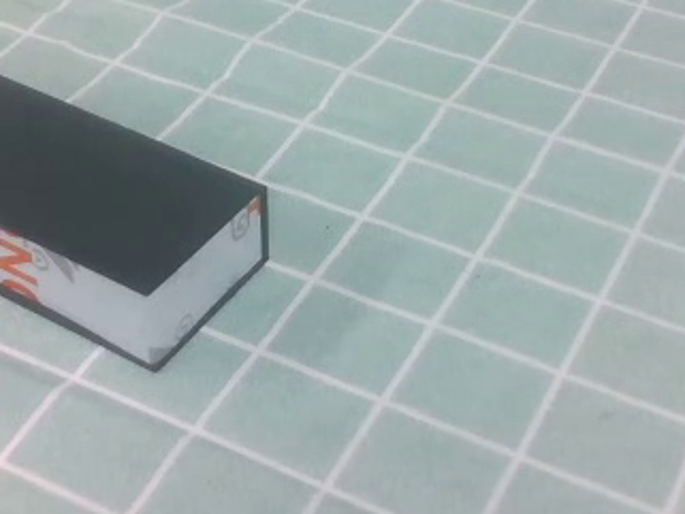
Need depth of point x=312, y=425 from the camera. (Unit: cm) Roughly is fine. 44 centimetres
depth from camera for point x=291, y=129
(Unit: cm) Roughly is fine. 55 centimetres
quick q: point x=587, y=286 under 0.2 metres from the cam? no
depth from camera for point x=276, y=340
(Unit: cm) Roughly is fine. 47 centimetres
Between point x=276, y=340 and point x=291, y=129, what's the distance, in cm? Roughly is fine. 12 centimetres
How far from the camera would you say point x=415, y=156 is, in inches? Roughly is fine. 21 inches
